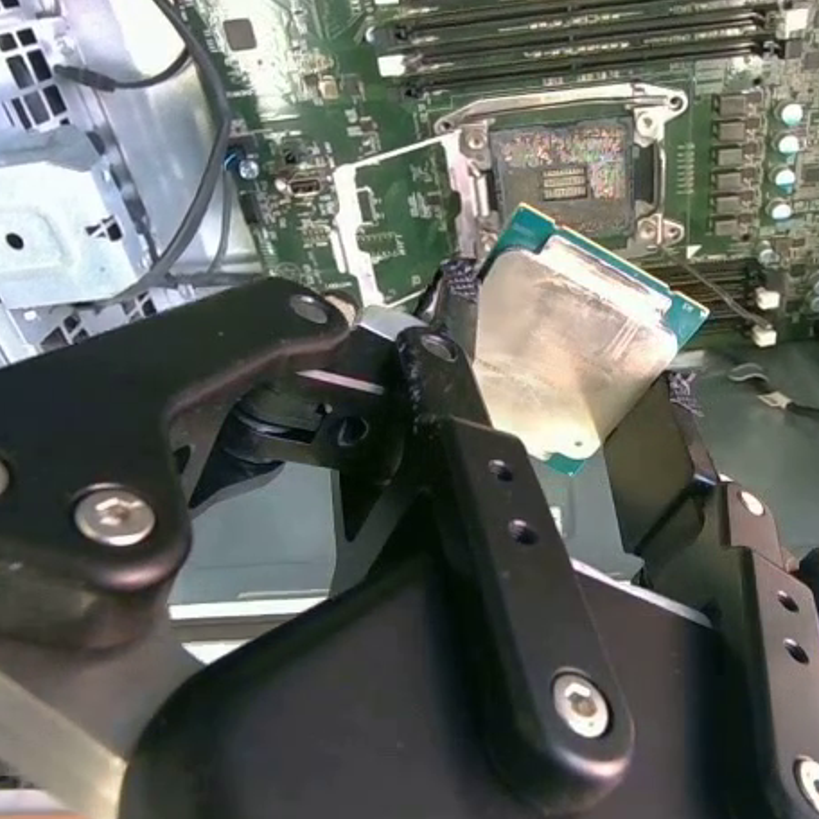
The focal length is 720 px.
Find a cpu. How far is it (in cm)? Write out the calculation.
Location: (566, 340)
Edge pixels: (476, 294), (640, 394)
Size in the image = √((640 - 476)² + (394 - 294)²) = 192 px
Physical size ≈ 4.1 cm
Distance from the camera = focal length × physical size / size in the image = 720 × 4.1 / 192 = 15.4 cm
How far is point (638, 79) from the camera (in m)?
0.28
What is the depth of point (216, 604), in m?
0.24
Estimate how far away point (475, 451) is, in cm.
8.8
